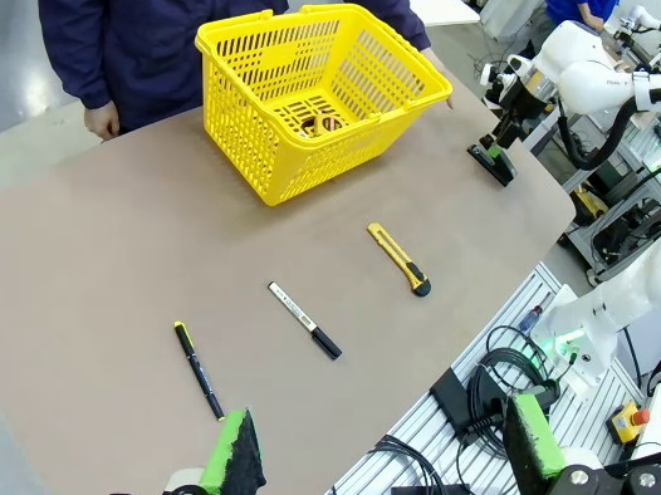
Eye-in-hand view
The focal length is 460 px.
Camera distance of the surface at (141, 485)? I'd estimate 0.434 m.
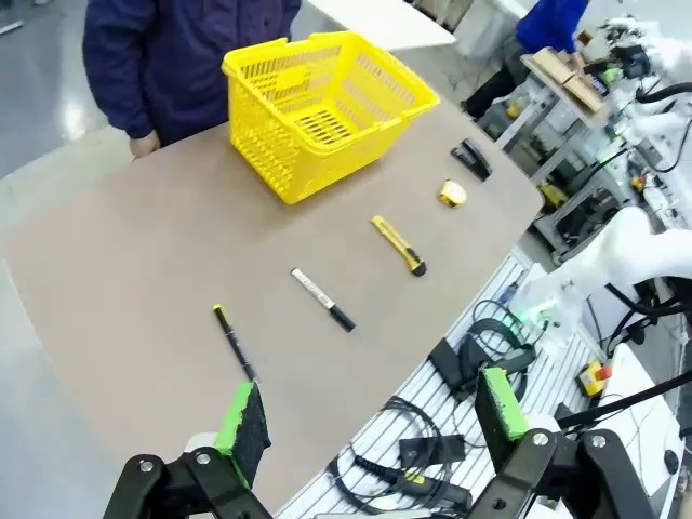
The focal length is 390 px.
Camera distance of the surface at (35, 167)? I'd estimate 1.421 m.
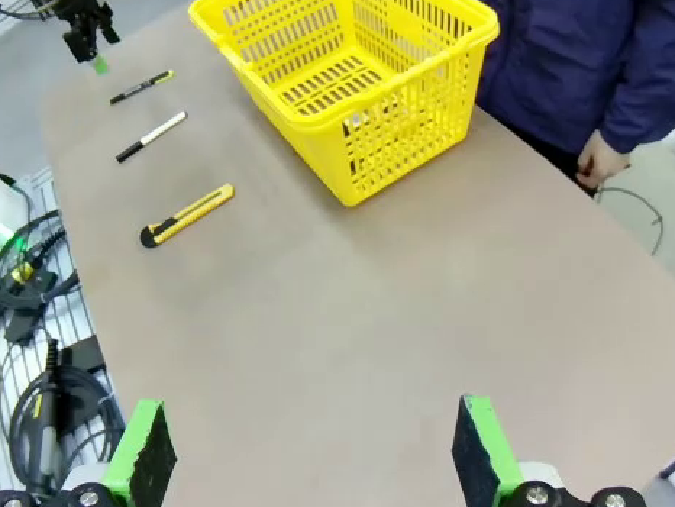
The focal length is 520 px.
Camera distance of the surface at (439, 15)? I'd estimate 0.582 m.
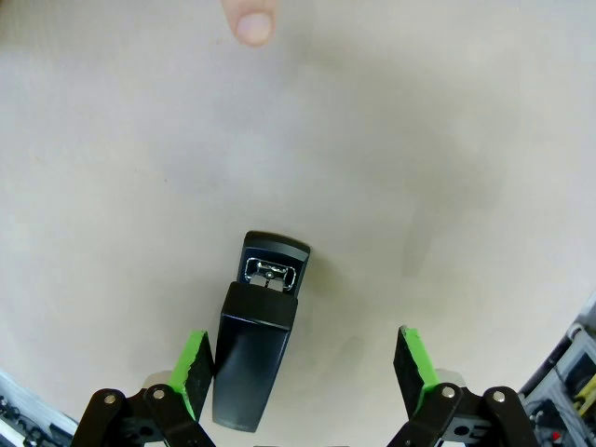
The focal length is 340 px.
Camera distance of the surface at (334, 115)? I'd estimate 0.145 m.
